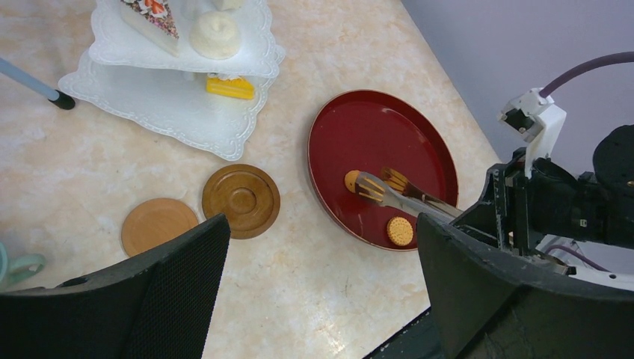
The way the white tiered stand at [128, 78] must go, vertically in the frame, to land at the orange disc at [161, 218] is down.
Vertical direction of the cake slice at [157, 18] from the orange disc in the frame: up
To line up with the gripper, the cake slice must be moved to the right in this image.
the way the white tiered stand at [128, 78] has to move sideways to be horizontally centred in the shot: right.
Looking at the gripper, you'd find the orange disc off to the left in this shot.
